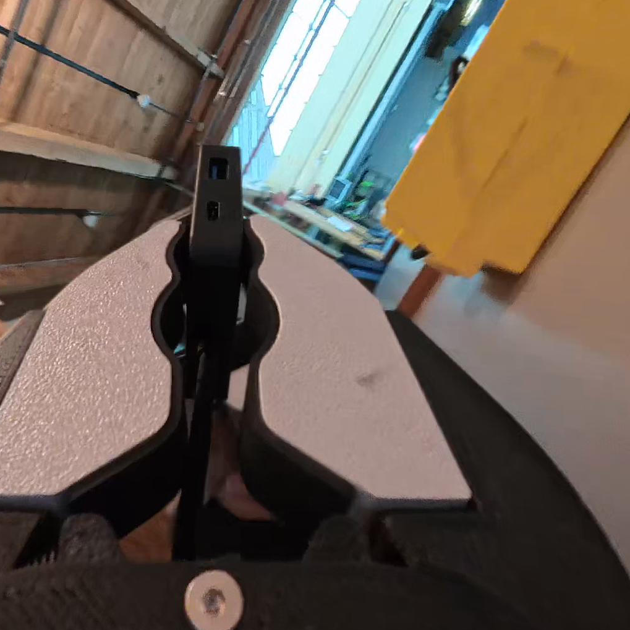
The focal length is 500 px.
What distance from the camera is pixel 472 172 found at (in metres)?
0.357

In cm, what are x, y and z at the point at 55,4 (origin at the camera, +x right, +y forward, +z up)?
(-175.0, 285.6, 209.8)

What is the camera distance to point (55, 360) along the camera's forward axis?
0.253 feet

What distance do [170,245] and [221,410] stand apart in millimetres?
151

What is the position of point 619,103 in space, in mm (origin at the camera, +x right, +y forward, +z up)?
(186, 349, 138)

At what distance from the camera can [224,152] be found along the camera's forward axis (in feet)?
0.458

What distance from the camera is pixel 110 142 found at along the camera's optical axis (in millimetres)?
4321

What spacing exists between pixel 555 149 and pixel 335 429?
1.117 feet

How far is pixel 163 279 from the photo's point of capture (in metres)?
0.098

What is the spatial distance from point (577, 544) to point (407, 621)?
2.6 centimetres

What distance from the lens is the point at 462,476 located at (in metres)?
0.074

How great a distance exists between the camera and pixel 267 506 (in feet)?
0.269

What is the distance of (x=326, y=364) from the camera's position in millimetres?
87

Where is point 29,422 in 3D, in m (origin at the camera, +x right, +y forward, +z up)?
(-0.042, 0.068, -0.016)

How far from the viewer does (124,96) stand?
13.556ft
